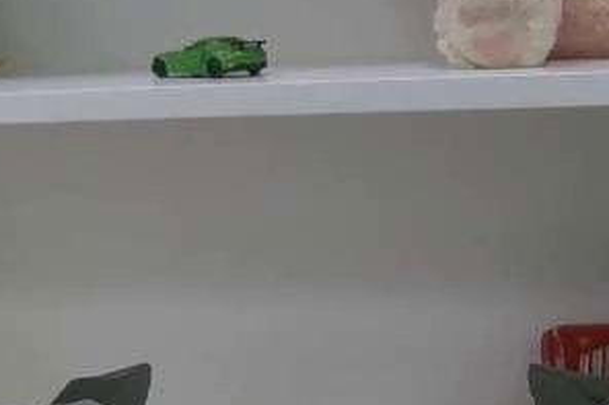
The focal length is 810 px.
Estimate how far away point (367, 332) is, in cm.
72.0
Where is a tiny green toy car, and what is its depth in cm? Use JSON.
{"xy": [217, 58], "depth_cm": 49.0}
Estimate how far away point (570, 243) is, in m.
0.679
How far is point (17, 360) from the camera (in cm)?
77.4
